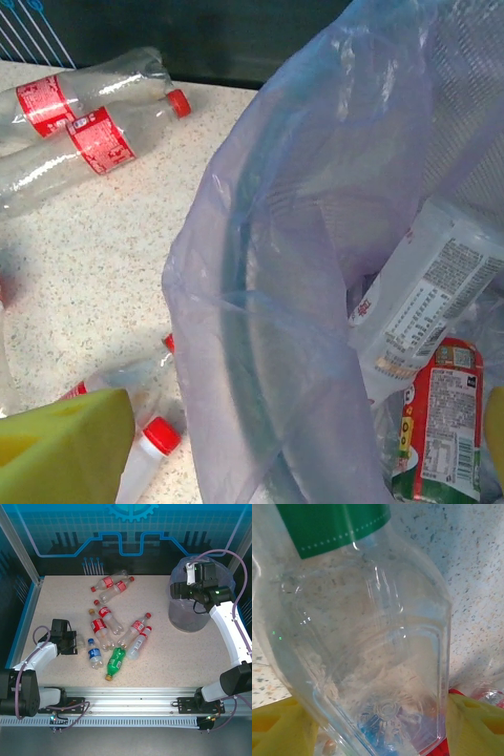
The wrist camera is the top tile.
[INFO] shift to point the gripper at the bag-lined bin at pixel (279, 262) (cm; positive means right and down): -0.8, -1.4
[INFO] gripper-frame offset to the red-capped bottle at pixel (153, 442) (cm; use signs: + is right and down and forward): -12.4, 21.4, 16.5
[INFO] the white-labelled bottle at pixel (431, 283) offset from gripper (L/R) (cm; positive means right): 8.2
[INFO] fingertips to the white-labelled bottle at pixel (431, 283) along approach axis (cm): 16.3
[INFO] forward end effector travel left to the bag-lined bin at pixel (279, 262) (cm): 4.5
